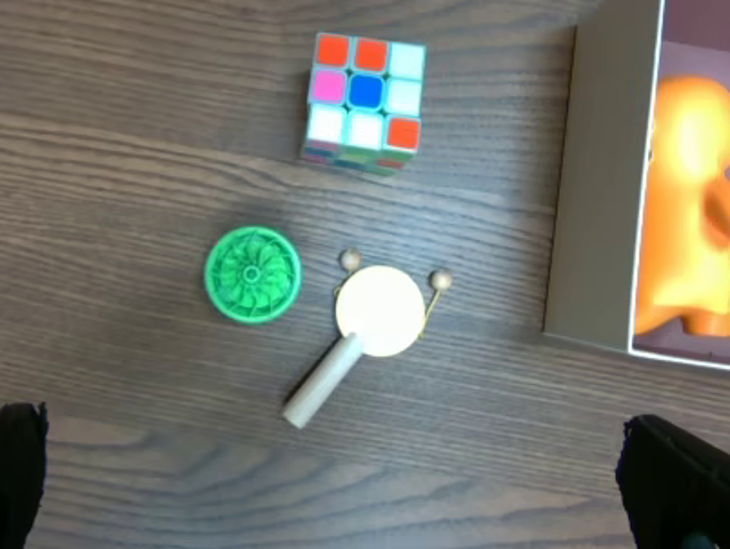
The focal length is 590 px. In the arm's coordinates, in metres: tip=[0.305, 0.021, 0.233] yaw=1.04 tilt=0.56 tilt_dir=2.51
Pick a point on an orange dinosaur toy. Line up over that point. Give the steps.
Orange dinosaur toy: at (700, 217)
Going straight down, the gripper lands at: (305, 329)
Error right in the image ≈ 0.193 m
Error up in the image ≈ 0.061 m
Image right, in the arm's axes = (cos(yaw), sin(yaw)) = (cos(1.04), sin(1.04)) = (0.506, 0.862)
Image up, in the arm's axes = (-sin(yaw), cos(yaw)) = (-0.862, 0.506)
Move = error right × image right + error up × image up = 0.193 × (0.506, 0.862) + 0.061 × (-0.862, 0.506) = (0.045, 0.197) m
Goal = tip + move = (0.305, 0.021) + (0.045, 0.197) = (0.350, 0.218) m
Distance to move = √(0.045² + 0.197²) = 0.202 m
Lined up to begin with (within 0.02 m)? 0.202 ≥ 0.02, so no
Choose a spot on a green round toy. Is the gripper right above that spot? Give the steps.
Green round toy: at (255, 262)
Going straight down, the gripper lands at: (305, 329)
Error right in the image ≈ -0.028 m
Error up in the image ≈ 0.037 m
Image right, in the arm's axes = (cos(yaw), sin(yaw)) = (cos(1.04), sin(1.04)) = (0.506, 0.862)
Image up, in the arm's axes = (-sin(yaw), cos(yaw)) = (-0.862, 0.506)
Move = error right × image right + error up × image up = -0.028 × (0.506, 0.862) + 0.037 × (-0.862, 0.506) = (-0.046, -0.005) m
Goal = tip + move = (0.305, 0.021) + (-0.046, -0.005) = (0.259, 0.016) m
Distance to move = √((-0.046)² + (-0.005)²) = 0.046 m
Lined up (within 0.02 m)? 0.046 ≥ 0.02, so no
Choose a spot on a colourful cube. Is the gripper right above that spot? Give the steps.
Colourful cube: at (364, 129)
Going straight down, the gripper lands at: (305, 329)
Error right in the image ≈ 0.025 m
Error up in the image ≈ 0.101 m
Image right, in the arm's axes = (cos(yaw), sin(yaw)) = (cos(1.04), sin(1.04)) = (0.506, 0.862)
Image up, in the arm's axes = (-sin(yaw), cos(yaw)) = (-0.862, 0.506)
Move = error right × image right + error up × image up = 0.025 × (0.506, 0.862) + 0.101 × (-0.862, 0.506) = (-0.074, 0.073) m
Goal = tip + move = (0.305, 0.021) + (-0.074, 0.073) = (0.231, 0.094) m
Distance to move = √((-0.074)² + 0.073²) = 0.104 m
Lined up (within 0.02 m)? 0.104 ≥ 0.02, so no
